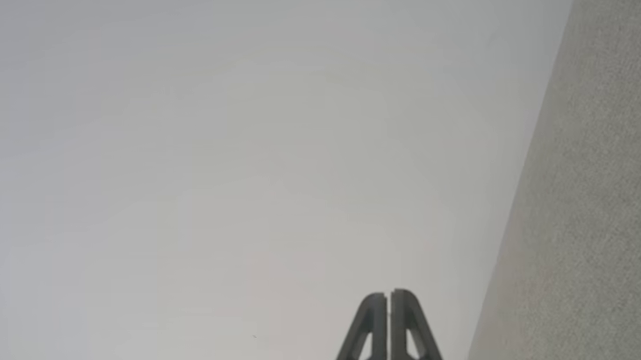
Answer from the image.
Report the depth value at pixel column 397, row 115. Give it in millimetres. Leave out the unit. 562
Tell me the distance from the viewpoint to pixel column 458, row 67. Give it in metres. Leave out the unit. 0.540
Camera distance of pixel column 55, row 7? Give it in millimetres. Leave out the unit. 526
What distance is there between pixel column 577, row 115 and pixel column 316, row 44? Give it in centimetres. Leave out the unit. 33.2
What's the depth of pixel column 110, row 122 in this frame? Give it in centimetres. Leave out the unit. 57.4
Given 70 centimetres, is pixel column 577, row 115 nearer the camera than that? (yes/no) yes
